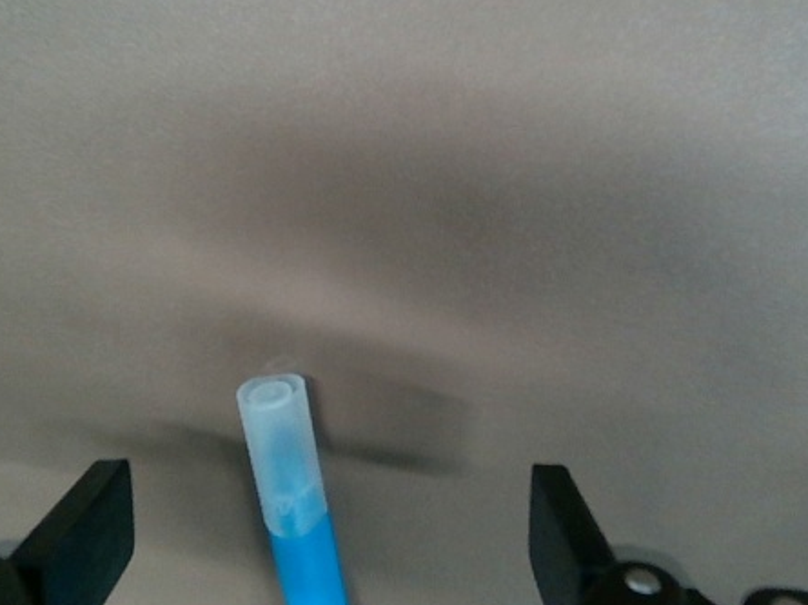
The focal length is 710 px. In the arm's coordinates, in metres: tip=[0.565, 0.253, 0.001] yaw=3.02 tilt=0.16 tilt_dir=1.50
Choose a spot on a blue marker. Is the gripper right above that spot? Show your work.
Blue marker: at (300, 527)
Where the gripper would land: (341, 463)
Gap right in the picture ≈ -0.010 m
Gap up in the picture ≈ -0.011 m
Picture right, in the arm's axes = (cos(yaw), sin(yaw)) = (cos(3.02), sin(3.02)) = (-0.993, 0.121)
Picture up, in the arm's axes = (-sin(yaw), cos(yaw)) = (-0.121, -0.993)
Move = gap right × picture right + gap up × picture up = -0.010 × (-0.993, 0.121) + (-0.011) × (-0.121, -0.993) = (0.011, 0.010) m
Target = tip + move = (0.565, 0.253) + (0.011, 0.010) = (0.576, 0.263) m
Distance to move = √(0.011² + 0.010²) = 0.015 m
Lined up (within 0.02 m)? 0.015 < 0.02, so yes
